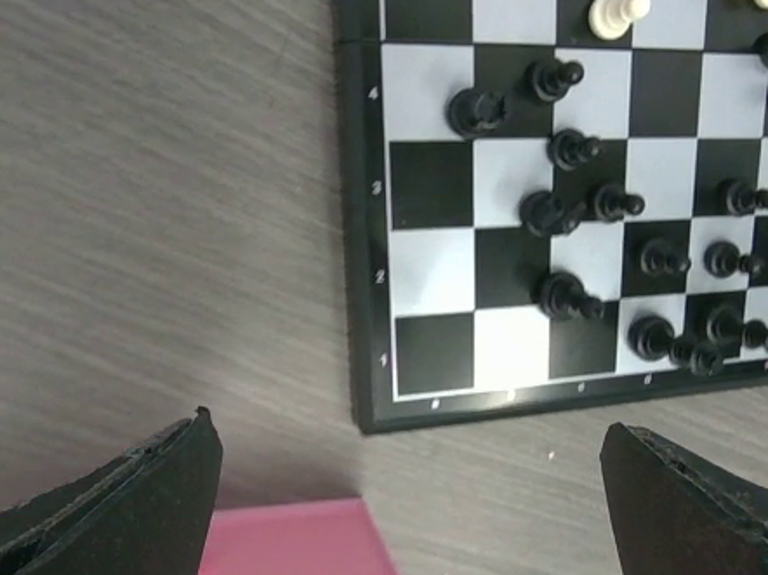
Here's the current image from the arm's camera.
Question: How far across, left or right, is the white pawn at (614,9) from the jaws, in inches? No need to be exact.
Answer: 3in right

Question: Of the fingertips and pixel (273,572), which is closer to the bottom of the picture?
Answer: pixel (273,572)

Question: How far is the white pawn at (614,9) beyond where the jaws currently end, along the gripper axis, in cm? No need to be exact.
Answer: approximately 16cm

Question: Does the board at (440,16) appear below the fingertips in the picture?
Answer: no

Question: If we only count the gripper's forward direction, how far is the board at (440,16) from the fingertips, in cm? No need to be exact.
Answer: approximately 15cm

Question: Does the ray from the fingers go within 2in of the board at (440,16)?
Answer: yes

